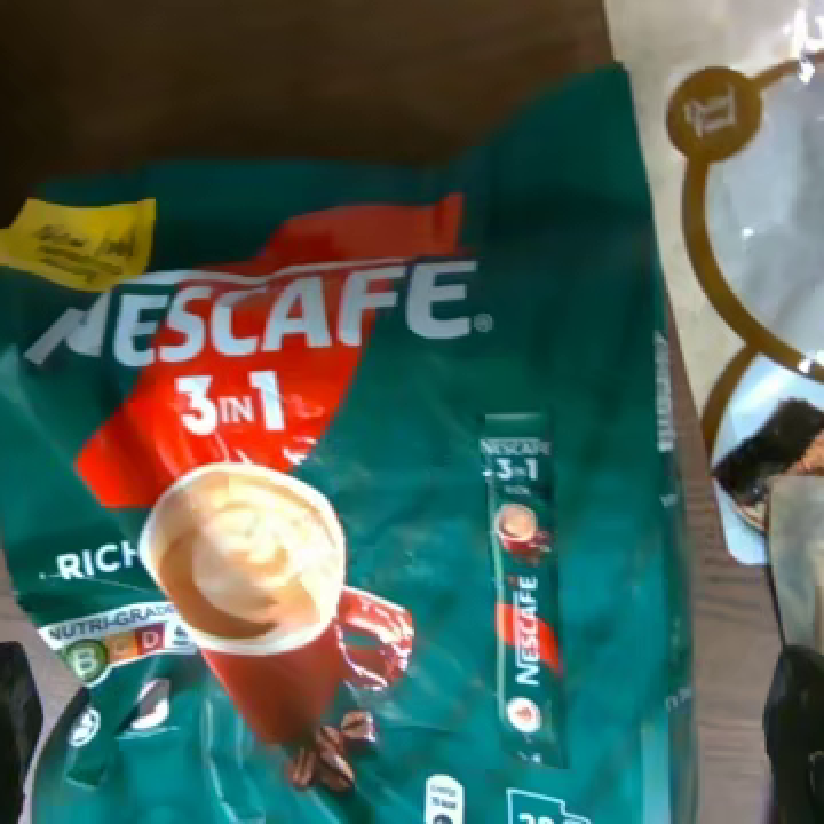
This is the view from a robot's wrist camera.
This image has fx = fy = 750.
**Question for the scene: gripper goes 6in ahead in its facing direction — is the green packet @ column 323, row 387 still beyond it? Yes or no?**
no

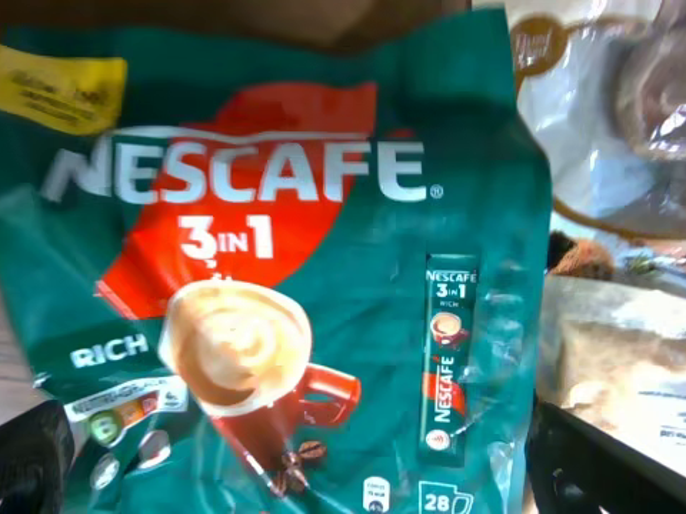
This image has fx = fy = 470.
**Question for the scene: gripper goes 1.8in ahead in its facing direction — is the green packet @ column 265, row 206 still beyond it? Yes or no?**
yes

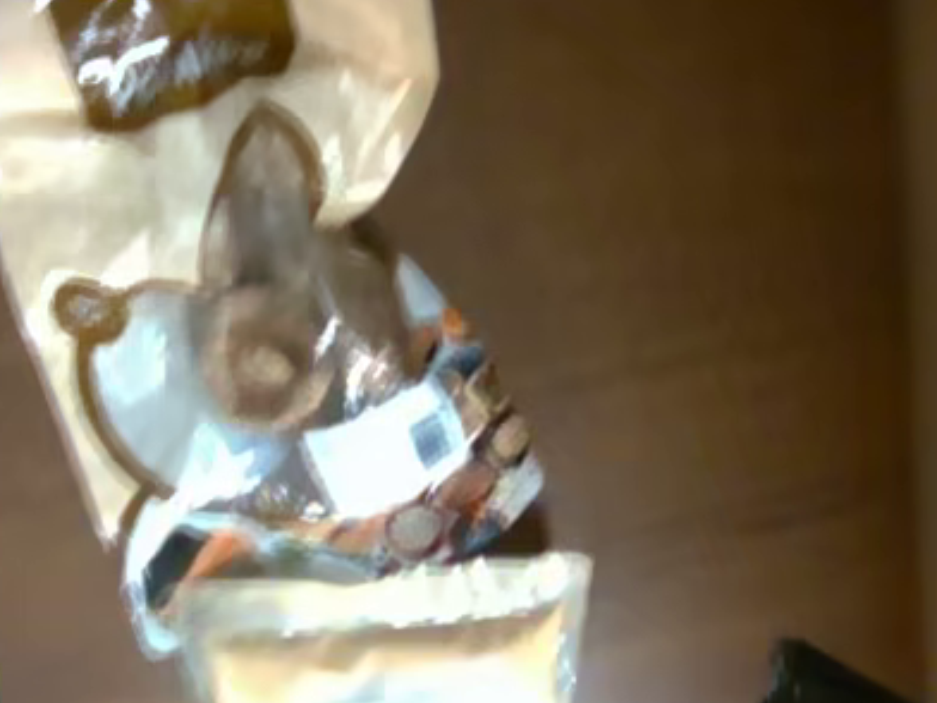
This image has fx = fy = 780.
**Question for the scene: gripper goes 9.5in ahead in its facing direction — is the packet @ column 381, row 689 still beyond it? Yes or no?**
no

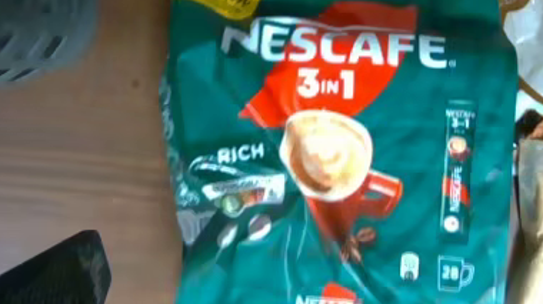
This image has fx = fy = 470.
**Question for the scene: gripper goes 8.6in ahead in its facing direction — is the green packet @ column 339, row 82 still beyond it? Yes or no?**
no

